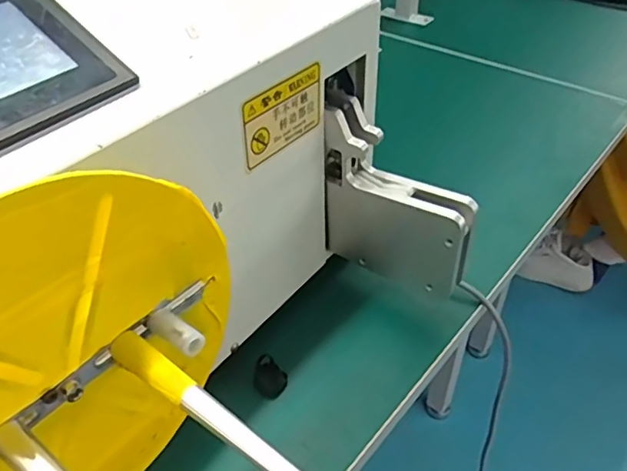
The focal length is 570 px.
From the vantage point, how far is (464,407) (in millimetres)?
1184

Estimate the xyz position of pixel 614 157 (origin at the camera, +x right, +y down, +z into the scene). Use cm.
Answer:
(61.8, -16.0, 116.6)

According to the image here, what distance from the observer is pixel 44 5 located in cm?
30.7

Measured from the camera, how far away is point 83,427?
0.912 ft

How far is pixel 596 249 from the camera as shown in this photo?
134.4cm

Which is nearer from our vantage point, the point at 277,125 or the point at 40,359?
the point at 40,359

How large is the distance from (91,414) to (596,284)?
4.489 feet

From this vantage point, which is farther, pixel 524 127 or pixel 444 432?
pixel 444 432

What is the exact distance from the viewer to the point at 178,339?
0.890 feet

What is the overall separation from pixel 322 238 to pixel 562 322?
112.9 centimetres

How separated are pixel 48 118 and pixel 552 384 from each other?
1.42m

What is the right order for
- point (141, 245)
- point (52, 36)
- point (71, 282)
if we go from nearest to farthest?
point (71, 282), point (141, 245), point (52, 36)

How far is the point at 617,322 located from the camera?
1.37 metres

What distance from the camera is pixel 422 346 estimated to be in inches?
21.29

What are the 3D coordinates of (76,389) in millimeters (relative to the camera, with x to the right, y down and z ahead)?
(-107, 69, 255)

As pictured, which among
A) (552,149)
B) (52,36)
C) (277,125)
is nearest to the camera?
(52,36)

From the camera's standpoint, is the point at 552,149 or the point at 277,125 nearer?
the point at 277,125

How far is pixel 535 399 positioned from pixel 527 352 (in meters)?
0.12

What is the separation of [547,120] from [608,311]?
848 millimetres

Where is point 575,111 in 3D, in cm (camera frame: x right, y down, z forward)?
(33.9, -16.0, 73.3)

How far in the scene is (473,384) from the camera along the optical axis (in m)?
1.18

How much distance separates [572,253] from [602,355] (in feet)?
0.86

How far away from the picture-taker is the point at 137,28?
1.076 ft
